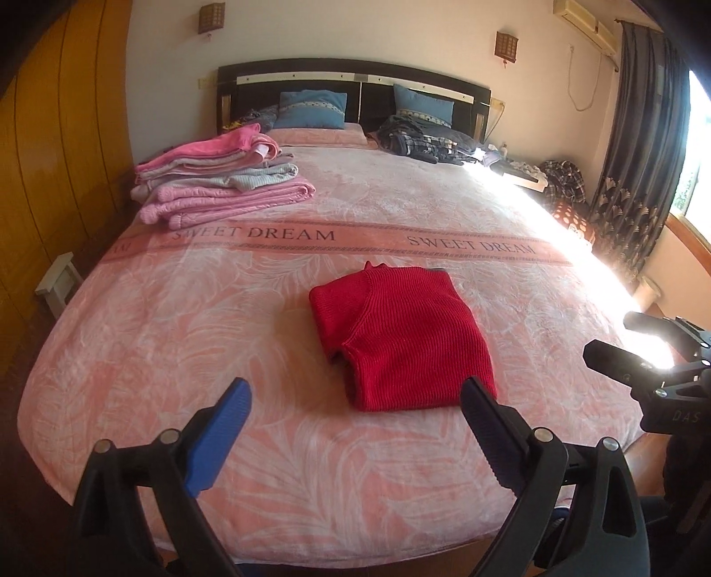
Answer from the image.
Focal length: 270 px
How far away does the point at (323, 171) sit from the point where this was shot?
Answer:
I'd say 37.4 inches.
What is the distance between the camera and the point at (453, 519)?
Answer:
That's 8.6 inches.
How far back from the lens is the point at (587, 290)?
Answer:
About 22.6 inches from the camera.
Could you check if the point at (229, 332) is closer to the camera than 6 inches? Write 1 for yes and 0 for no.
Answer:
0
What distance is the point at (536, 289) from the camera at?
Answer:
The camera is 21.3 inches from the point at (536, 289).
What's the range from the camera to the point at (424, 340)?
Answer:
About 13.8 inches.
